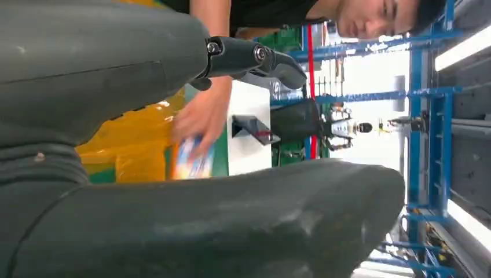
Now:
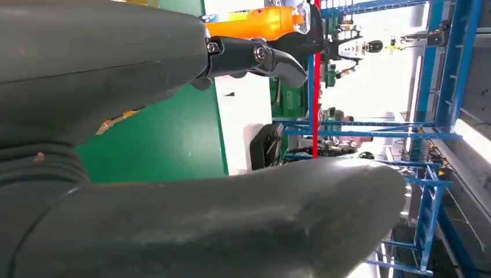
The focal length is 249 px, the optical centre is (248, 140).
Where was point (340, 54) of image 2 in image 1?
[333, 133]
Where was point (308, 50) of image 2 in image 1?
[304, 131]
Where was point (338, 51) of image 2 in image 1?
[331, 130]
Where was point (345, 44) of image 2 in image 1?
[338, 124]
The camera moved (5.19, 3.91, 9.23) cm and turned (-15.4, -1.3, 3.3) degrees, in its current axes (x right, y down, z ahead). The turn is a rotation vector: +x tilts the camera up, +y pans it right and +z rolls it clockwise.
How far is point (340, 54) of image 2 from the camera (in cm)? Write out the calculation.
Match in image 1: (333, 133)
Lens distortion: small
Corrected for the turn = (333, 133) rotated by (15.4, 1.3, -3.3) degrees = (341, 58)
Shift in y = 58 - 54 = 4 px, too small to triangulate
Depth: about 375.2 cm
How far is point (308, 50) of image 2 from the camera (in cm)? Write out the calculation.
Match in image 1: (304, 131)
Lens distortion: small
Corrected for the turn = (304, 131) rotated by (15.4, 1.3, -3.3) degrees = (310, 58)
Shift in y = 58 - 50 = 8 px, too small to triangulate
Depth: about 166.2 cm
